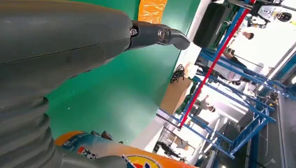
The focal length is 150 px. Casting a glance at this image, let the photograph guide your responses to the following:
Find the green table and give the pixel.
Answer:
(115, 88)

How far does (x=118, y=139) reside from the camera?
2.491 ft

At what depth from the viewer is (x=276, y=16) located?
297.6 cm
